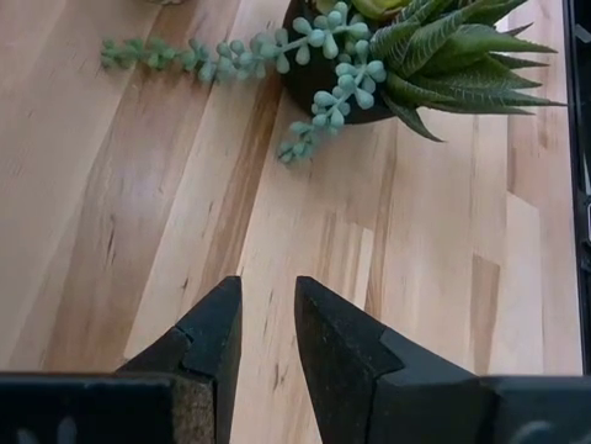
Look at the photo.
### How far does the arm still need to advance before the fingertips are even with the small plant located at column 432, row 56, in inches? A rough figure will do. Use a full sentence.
Along the gripper's pointing direction, the small plant located at column 432, row 56 lies ahead of the fingertips by 4 in.

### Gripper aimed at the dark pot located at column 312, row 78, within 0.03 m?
No.

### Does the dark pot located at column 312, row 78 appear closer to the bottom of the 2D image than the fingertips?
No.

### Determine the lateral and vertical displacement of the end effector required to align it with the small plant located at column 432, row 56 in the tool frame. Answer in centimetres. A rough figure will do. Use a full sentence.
Aligning the claw with the small plant located at column 432, row 56 in gripper coordinates takes 8 cm to the right and 7 cm up.

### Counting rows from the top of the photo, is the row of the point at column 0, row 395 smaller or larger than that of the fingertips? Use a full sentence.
The row number is larger for the point at column 0, row 395.

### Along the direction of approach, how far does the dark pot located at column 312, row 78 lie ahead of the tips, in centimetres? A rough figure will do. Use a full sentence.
For the fingertips to be even with the dark pot located at column 312, row 78, the arm must advance 14 cm.

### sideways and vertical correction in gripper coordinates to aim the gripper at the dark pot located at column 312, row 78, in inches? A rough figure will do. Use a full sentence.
Aligning the claw with the dark pot located at column 312, row 78 in the gripper frame takes 1 in to the right and 2 in up.

